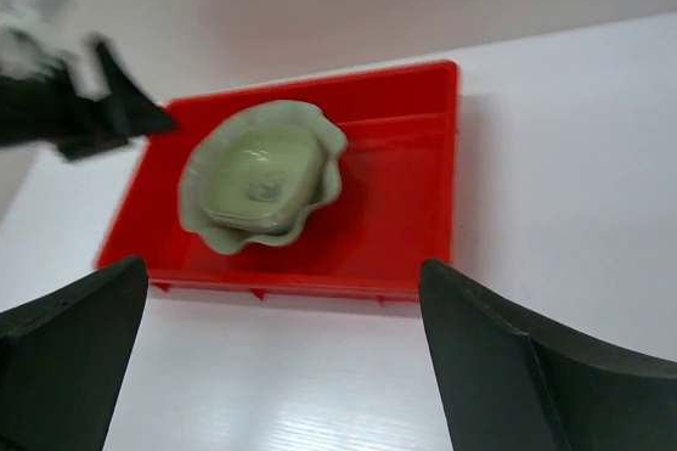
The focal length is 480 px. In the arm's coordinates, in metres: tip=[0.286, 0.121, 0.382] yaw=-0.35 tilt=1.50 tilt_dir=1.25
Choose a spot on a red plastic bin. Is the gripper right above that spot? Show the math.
Red plastic bin: at (362, 247)
Spot straight below the gripper: (457, 449)
Gap right in the picture ~ -0.066 m
Gap up in the picture ~ 0.215 m
Picture right, in the arm's axes = (cos(yaw), sin(yaw)) = (cos(-0.35), sin(-0.35)) = (0.939, -0.343)
Picture up, in the arm's axes = (-sin(yaw), cos(yaw)) = (0.343, 0.939)
Move = gap right * picture right + gap up * picture up = -0.066 * (0.939, -0.343) + 0.215 * (0.343, 0.939) = (0.012, 0.225) m
Target = tip + move = (0.286, 0.121) + (0.012, 0.225) = (0.298, 0.346) m
Distance to move = sqrt(0.012**2 + 0.225**2) = 0.225 m
Lined up (within 0.02 m)? 0.225 >= 0.02, so no
